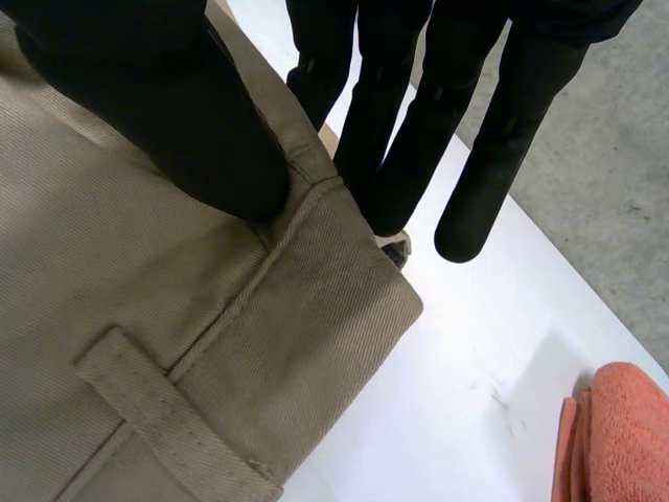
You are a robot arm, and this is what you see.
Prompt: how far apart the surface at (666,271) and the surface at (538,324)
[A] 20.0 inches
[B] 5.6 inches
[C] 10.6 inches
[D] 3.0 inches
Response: C

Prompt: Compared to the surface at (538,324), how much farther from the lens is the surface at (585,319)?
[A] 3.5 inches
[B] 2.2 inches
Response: A

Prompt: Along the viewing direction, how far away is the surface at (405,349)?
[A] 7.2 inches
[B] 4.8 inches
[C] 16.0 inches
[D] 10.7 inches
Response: D

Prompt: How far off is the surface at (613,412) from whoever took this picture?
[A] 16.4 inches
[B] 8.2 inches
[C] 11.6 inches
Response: C

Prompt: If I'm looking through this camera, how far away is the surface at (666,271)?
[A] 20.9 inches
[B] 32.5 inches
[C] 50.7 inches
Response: A

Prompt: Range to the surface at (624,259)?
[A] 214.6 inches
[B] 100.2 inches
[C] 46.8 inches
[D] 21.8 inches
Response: D

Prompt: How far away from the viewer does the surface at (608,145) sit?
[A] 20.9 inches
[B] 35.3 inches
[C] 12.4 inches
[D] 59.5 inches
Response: A

